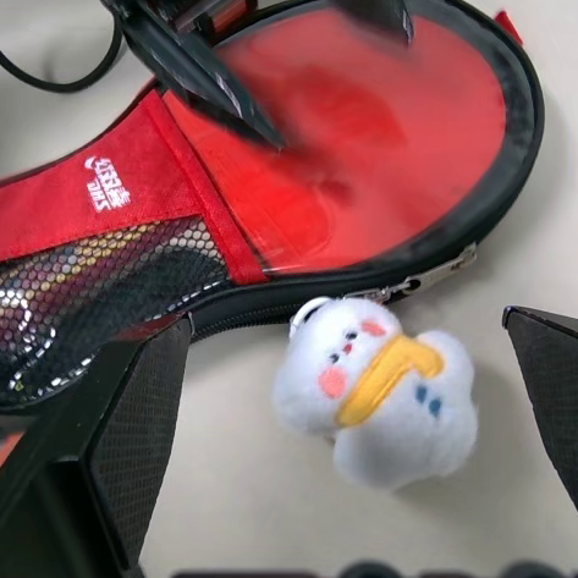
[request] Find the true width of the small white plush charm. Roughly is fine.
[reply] 6 centimetres
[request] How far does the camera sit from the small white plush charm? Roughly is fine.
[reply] 14 centimetres
